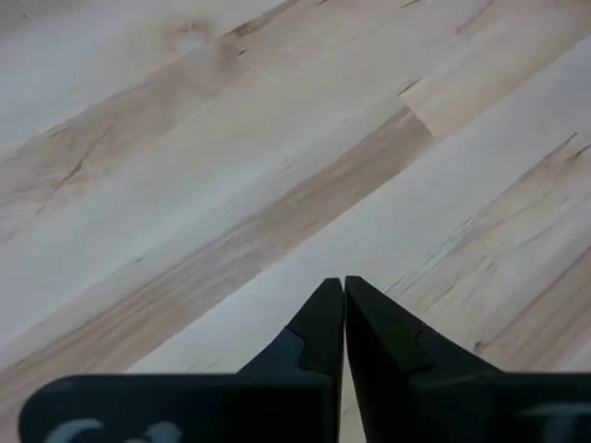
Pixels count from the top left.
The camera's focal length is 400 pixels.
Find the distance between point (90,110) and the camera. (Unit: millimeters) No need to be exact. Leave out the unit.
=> 224
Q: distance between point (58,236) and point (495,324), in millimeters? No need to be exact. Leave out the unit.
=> 228
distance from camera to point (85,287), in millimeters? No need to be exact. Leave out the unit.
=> 197
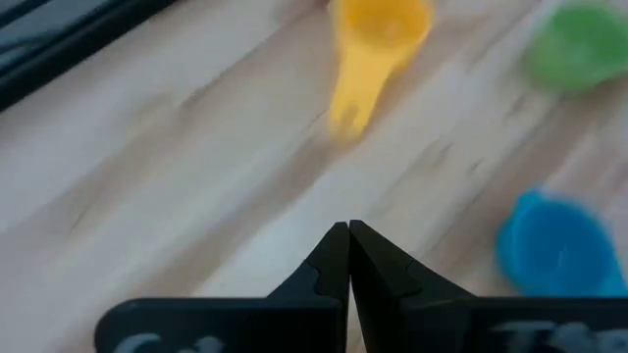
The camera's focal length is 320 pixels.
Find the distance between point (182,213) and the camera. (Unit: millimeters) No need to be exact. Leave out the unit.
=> 240
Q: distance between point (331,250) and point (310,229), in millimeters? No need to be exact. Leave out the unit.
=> 159
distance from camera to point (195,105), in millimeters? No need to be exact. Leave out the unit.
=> 270
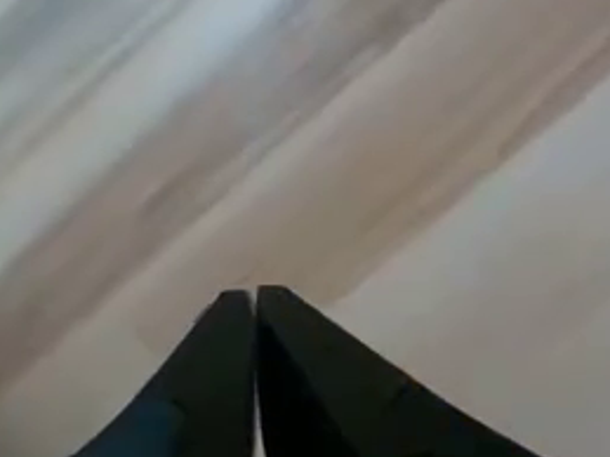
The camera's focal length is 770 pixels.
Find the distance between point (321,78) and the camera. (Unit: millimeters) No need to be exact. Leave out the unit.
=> 218
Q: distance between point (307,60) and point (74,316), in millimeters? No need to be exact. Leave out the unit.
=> 104
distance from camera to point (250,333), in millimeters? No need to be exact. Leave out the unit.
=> 89
